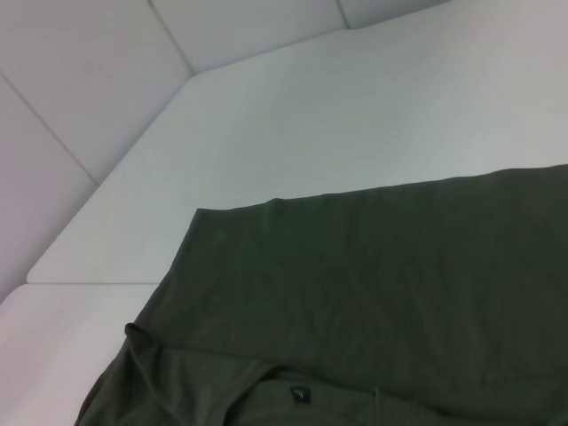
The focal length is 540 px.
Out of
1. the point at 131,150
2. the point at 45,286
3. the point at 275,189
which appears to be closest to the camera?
the point at 275,189

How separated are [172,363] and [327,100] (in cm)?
46.2

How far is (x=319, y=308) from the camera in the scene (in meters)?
0.512

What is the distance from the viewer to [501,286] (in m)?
0.432

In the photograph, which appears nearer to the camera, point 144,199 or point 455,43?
point 455,43

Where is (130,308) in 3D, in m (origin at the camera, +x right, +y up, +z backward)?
(-0.199, -0.116, -0.674)

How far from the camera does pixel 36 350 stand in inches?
28.13

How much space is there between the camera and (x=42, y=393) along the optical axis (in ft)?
2.086

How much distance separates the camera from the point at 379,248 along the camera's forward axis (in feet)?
1.746

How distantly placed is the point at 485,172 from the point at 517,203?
0.062m

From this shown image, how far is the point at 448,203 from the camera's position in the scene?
1.738 ft

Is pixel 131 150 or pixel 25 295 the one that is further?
pixel 131 150

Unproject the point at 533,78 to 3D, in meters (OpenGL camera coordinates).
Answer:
(0.276, 0.155, -0.613)

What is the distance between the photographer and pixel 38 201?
95.4 cm

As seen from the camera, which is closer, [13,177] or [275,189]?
[275,189]

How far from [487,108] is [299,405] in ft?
1.284

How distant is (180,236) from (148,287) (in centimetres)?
8.8

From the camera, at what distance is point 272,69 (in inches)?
40.77

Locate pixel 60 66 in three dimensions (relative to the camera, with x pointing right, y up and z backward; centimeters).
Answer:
(-41.6, 27.3, -98.9)

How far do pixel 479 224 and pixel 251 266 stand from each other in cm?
25.2

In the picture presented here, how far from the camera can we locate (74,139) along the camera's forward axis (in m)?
1.014

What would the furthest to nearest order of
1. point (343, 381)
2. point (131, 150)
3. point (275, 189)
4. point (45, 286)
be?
point (131, 150), point (45, 286), point (275, 189), point (343, 381)

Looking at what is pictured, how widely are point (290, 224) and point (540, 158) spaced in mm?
273
